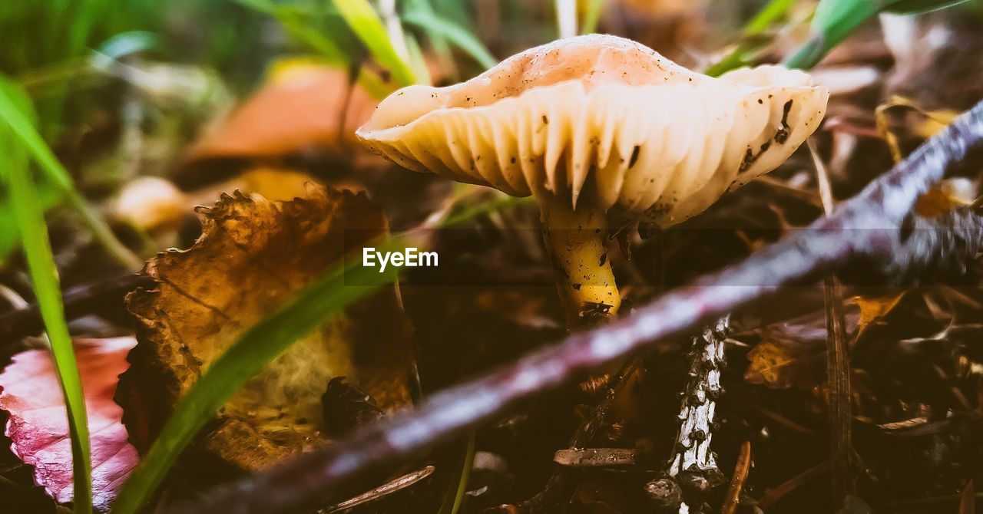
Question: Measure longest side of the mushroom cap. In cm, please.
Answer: 4.2 cm

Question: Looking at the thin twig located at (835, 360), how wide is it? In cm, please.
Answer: 0.2 cm

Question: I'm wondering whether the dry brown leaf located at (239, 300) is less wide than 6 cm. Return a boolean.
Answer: true

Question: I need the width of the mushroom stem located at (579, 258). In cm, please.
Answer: 0.6 cm

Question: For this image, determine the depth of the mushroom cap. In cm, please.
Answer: 5.2 cm

